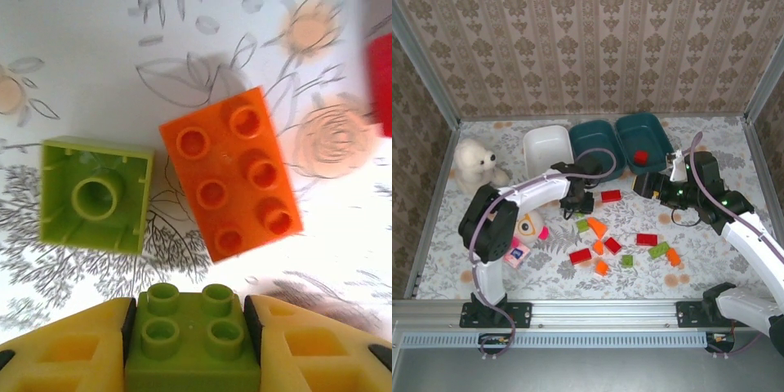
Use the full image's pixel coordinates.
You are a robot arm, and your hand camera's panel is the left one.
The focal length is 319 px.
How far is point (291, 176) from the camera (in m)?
0.116
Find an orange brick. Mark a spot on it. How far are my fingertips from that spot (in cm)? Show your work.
Where the fingertips would meet: at (190, 312), depth ≈ 9.4 cm
Orange brick: at (234, 184), depth ≈ 9.7 cm
Forward = object depth − fingertip depth = 9.7 − 9.4 = 0.3 cm
Right of the fingertips ≈ 1.4 cm
Down from the fingertips ≈ -3.8 cm
Total distance = √(forward² + right² + down²) = √(0.3² + 1.4² + (-3.8)²) = 4.1 cm
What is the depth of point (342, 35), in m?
0.104
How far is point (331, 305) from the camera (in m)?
0.130
